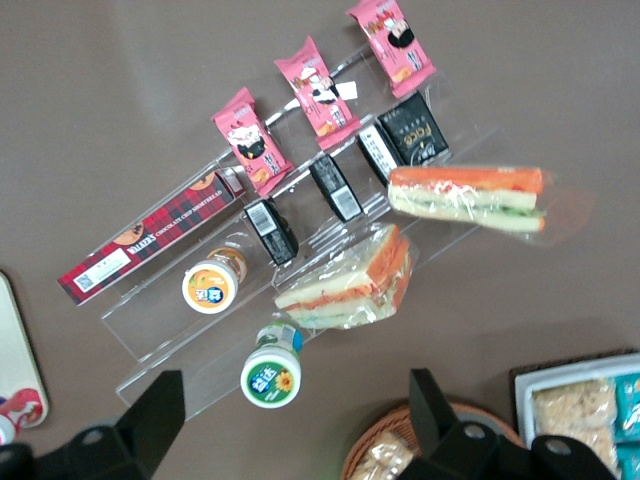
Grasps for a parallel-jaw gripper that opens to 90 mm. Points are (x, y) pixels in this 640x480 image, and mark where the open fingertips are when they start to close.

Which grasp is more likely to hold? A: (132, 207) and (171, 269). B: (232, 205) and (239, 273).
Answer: A

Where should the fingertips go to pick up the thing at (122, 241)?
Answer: [[139, 215], [171, 257]]

